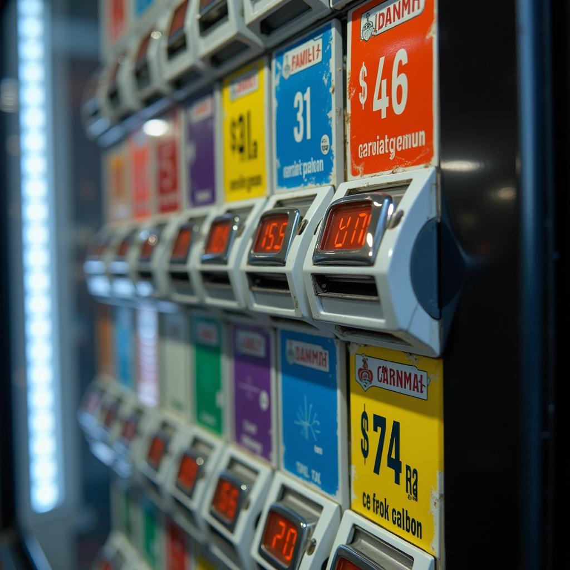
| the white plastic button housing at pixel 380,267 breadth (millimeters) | 47 |
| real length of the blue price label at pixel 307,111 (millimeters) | 67 |
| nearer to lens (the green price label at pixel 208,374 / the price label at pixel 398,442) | price label |
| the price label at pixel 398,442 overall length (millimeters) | 74 |
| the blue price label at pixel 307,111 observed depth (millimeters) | 372 |
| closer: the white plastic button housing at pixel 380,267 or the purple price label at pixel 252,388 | white plastic button housing |
